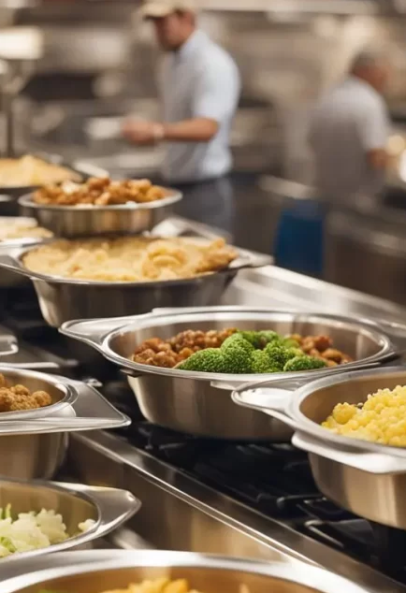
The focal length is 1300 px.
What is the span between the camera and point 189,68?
6.48m

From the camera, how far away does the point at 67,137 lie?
9.17 meters

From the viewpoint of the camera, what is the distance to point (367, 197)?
8042 mm

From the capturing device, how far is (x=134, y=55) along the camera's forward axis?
9.39 meters

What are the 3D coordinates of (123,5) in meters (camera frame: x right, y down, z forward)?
(-0.54, -2.01, 9.04)

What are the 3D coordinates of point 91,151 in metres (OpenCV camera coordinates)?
(-0.77, -1.00, 9.02)

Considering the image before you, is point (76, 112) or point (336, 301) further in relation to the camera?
point (76, 112)

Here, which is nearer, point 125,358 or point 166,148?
point 125,358

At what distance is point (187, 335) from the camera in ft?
7.97

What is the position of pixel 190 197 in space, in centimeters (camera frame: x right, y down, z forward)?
(-5, -42, 556)

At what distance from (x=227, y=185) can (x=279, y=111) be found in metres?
4.23

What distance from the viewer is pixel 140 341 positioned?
2543 mm

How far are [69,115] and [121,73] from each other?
583 millimetres

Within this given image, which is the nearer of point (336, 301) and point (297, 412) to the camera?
point (297, 412)

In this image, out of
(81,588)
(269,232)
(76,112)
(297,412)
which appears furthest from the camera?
(76,112)

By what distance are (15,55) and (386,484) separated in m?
7.74

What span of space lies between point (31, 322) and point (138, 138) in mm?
2535

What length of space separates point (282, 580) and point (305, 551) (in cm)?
34

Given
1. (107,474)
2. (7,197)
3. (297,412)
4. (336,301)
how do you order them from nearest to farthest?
(297,412)
(107,474)
(336,301)
(7,197)

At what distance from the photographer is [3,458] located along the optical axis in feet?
6.83

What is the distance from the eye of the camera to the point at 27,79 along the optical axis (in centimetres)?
937

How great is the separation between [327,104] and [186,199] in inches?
107

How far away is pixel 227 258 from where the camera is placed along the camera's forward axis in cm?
307
